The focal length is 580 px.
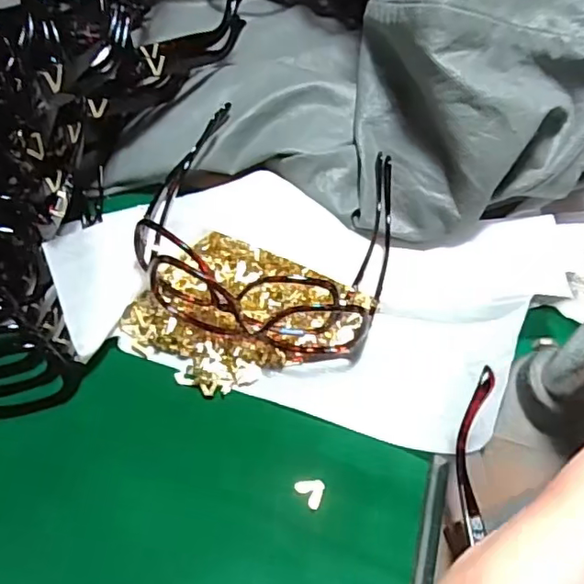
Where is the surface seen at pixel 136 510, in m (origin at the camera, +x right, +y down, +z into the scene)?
(-0.085, 0.119, 0.315)

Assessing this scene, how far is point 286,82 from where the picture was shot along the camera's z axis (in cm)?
43.8

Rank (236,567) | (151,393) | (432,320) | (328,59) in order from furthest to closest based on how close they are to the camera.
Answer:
1. (328,59)
2. (432,320)
3. (151,393)
4. (236,567)

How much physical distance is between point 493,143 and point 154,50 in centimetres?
24.8

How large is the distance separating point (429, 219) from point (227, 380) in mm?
177

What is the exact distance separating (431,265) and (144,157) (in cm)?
22.7

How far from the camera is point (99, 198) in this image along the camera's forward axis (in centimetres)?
42.5

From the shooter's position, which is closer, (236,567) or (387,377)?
(236,567)

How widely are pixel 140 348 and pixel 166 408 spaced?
0.044 m

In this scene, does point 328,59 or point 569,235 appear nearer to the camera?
point 569,235

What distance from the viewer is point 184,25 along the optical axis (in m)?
0.561

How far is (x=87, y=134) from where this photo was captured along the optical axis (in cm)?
41.8

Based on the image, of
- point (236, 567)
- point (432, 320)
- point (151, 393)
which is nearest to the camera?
point (236, 567)

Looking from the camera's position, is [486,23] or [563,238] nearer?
[486,23]

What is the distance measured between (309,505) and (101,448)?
12.3cm

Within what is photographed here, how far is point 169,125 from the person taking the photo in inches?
17.10

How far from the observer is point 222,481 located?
1.069ft

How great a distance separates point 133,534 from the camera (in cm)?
30.8

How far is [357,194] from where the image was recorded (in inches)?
16.03

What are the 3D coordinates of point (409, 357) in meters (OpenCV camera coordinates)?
(0.075, 0.042, 0.368)

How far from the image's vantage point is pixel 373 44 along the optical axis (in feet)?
1.374

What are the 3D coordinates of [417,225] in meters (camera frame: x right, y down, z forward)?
(0.087, -0.046, 0.403)

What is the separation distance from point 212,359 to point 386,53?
0.803 ft
